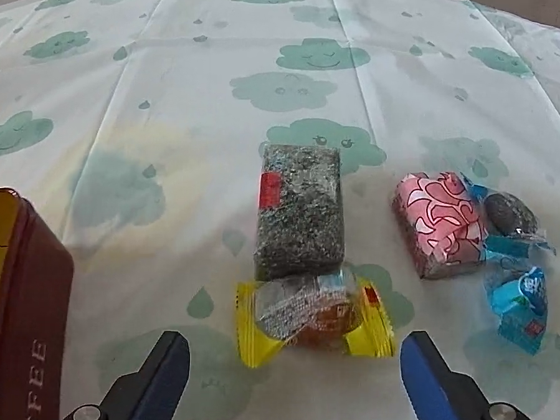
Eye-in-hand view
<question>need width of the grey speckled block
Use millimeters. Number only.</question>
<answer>35</answer>
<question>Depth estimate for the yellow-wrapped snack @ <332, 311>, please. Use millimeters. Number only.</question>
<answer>139</answer>
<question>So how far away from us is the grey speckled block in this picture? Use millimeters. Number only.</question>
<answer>155</answer>
